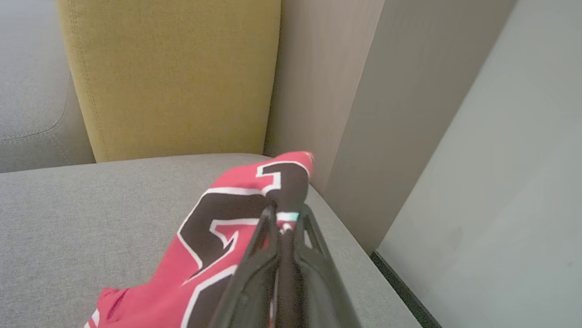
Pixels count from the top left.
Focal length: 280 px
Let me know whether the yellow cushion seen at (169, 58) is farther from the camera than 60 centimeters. no
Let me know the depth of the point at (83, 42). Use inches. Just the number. 14.0
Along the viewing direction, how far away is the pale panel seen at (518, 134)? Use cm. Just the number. 35.6
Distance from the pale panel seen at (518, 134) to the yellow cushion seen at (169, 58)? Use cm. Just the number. 46.1
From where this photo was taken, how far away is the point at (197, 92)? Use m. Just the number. 0.430
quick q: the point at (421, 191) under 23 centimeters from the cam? no
